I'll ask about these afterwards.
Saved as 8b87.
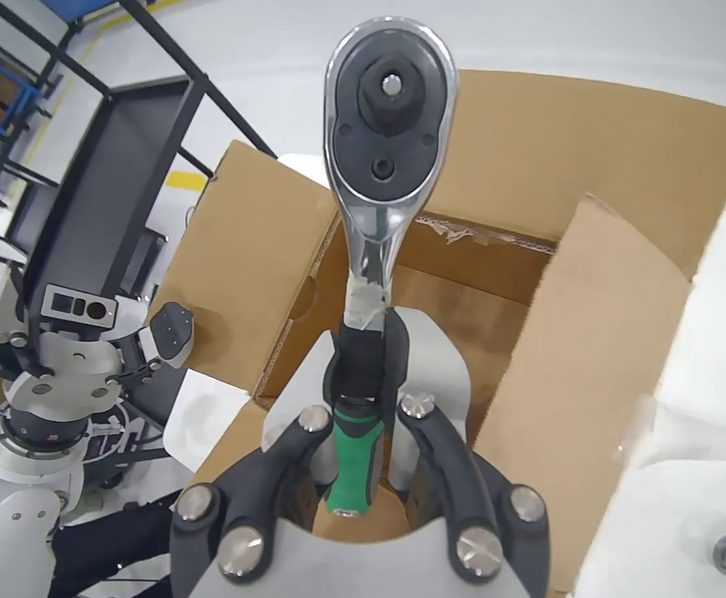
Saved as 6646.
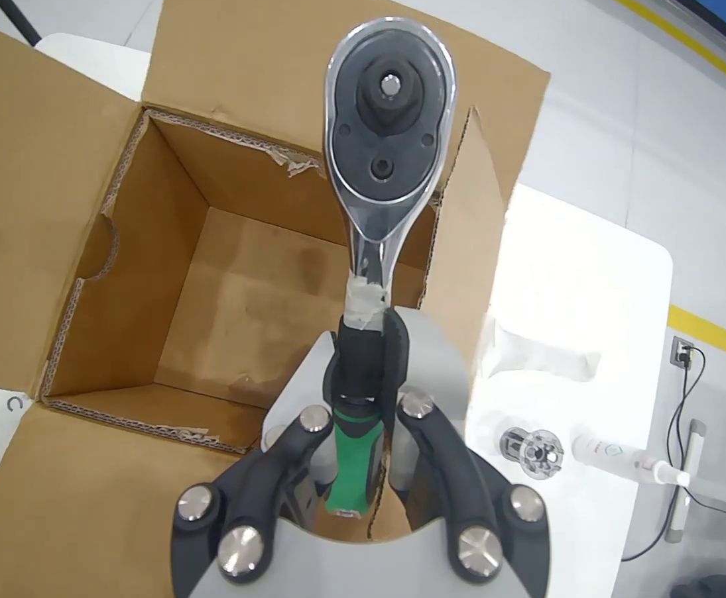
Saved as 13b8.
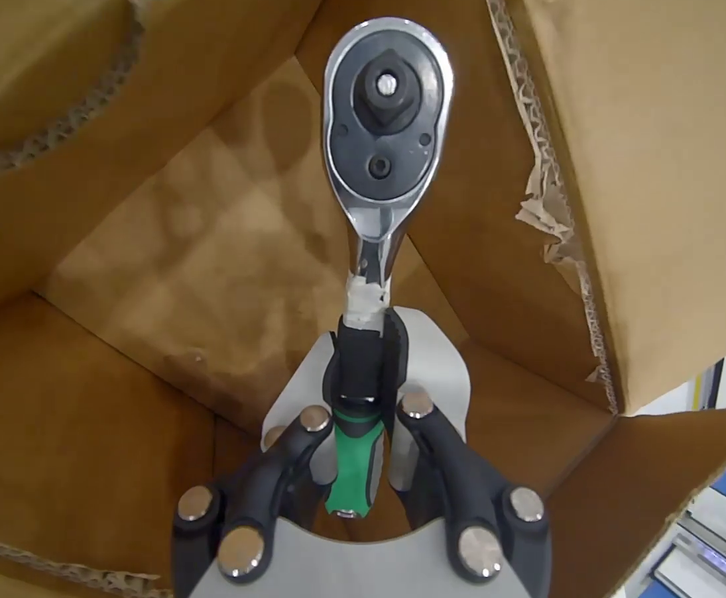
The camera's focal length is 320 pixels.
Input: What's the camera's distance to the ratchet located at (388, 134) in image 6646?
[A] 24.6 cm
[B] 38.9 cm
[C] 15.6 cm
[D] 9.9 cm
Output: D
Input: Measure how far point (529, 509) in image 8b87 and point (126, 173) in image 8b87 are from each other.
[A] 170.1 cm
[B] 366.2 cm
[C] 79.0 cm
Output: C
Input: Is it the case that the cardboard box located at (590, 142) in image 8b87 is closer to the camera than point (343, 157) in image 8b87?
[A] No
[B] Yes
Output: A
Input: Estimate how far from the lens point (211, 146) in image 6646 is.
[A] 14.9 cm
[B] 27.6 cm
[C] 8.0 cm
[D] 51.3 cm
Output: B
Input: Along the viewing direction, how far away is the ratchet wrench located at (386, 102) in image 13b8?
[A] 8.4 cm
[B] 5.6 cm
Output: A
